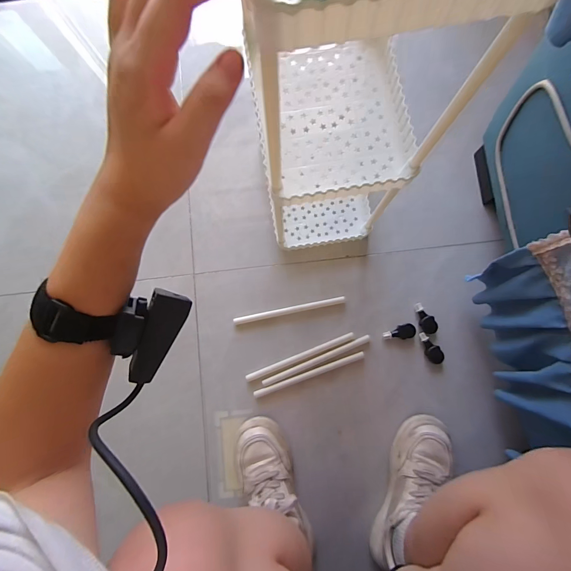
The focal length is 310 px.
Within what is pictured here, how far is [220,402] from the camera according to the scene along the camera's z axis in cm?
62.3

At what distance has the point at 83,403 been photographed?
0.748ft

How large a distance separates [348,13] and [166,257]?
588 mm

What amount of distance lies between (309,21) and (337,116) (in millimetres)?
291

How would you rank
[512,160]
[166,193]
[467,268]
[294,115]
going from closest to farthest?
[166,193]
[294,115]
[512,160]
[467,268]

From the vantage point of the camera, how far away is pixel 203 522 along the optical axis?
0.750 feet

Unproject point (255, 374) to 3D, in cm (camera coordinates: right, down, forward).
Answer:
(-6.0, 17.6, 62.0)

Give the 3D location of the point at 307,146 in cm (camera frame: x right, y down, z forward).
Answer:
(3.0, -19.2, 43.1)

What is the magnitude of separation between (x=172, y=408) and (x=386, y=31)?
707mm

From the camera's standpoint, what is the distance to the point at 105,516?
62.2cm

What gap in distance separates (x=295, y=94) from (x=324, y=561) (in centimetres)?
77.4

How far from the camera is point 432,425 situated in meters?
0.562

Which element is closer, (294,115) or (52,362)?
(52,362)

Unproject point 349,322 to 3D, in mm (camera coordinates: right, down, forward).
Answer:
(128, 74, 624)

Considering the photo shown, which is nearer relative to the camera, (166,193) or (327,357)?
(166,193)

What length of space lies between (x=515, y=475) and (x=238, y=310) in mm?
497

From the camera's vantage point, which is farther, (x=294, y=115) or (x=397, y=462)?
(x=397, y=462)

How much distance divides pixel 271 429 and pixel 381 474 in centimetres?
22.4

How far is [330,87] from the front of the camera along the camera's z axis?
0.449m

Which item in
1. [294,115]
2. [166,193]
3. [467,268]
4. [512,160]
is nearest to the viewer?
[166,193]

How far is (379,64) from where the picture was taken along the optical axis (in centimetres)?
44.7

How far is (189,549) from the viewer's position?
205 mm

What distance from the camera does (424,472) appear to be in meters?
0.525
